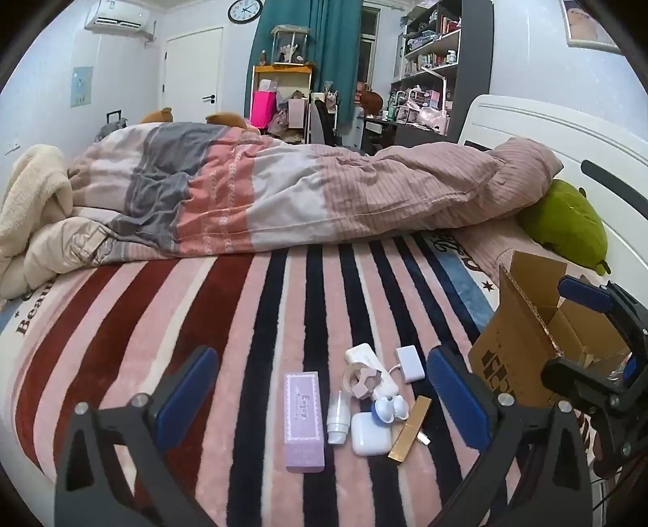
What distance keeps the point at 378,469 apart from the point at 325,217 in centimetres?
42.8

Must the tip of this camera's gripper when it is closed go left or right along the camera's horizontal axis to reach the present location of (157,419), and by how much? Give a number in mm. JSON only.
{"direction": "left", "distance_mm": 53}

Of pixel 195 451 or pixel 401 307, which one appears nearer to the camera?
pixel 195 451

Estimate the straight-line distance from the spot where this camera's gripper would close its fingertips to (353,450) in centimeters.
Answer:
16.6

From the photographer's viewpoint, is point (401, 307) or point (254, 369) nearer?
point (254, 369)

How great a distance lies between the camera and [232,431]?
21.0 centimetres

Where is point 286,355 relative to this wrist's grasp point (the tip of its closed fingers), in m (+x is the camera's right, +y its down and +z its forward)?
(-0.047, 0.069, 0.172)

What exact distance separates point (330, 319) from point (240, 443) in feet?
0.713

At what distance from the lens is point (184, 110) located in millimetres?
2220

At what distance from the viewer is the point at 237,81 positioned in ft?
6.899

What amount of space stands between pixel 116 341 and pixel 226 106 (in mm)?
3017

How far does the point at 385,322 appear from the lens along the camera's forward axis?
368mm

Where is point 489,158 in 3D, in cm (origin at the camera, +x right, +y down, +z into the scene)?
(36.5, -25.3, 41.0)

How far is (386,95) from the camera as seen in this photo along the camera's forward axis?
2255 mm

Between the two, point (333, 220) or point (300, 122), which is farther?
point (300, 122)

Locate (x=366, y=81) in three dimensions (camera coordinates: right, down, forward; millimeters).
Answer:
(494, -2204, 2187)

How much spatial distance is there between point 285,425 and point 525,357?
10.14 inches

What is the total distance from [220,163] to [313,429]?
0.561 metres

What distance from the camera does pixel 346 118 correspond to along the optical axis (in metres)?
2.344

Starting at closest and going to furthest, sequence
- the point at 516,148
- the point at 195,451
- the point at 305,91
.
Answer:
the point at 195,451 → the point at 516,148 → the point at 305,91

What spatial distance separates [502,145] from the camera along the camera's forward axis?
0.481m

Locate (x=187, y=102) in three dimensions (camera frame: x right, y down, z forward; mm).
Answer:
(-1671, -2113, 2167)

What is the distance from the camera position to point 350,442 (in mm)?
218

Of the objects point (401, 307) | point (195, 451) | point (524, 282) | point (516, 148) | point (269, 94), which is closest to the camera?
point (195, 451)

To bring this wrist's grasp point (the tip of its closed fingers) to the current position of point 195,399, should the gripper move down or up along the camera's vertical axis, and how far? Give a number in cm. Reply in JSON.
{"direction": "down", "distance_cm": 1.7}

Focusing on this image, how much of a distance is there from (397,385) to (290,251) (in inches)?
13.23

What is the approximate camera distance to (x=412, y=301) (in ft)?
1.362
